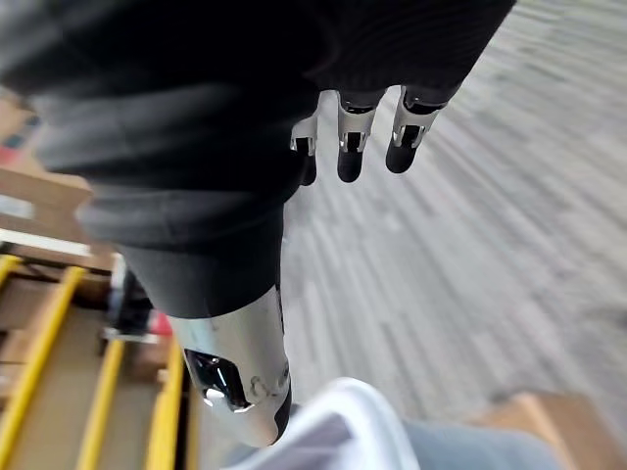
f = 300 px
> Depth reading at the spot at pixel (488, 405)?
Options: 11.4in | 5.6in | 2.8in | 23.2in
23.2in
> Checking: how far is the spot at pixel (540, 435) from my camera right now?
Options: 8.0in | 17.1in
17.1in
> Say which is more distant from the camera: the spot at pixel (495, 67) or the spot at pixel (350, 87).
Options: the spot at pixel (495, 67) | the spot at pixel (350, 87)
the spot at pixel (495, 67)
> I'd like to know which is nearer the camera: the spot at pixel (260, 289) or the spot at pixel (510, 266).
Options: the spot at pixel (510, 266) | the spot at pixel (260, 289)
the spot at pixel (260, 289)
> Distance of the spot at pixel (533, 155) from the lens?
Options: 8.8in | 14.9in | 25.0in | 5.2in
25.0in
